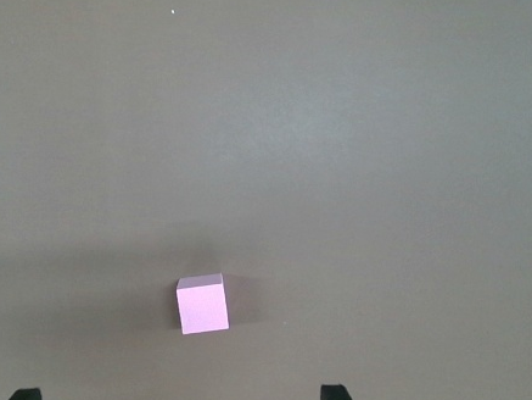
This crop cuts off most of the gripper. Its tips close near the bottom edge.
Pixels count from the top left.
my fingertips and the loose pink block, less than 250 millimetres apart? (Y/N) N
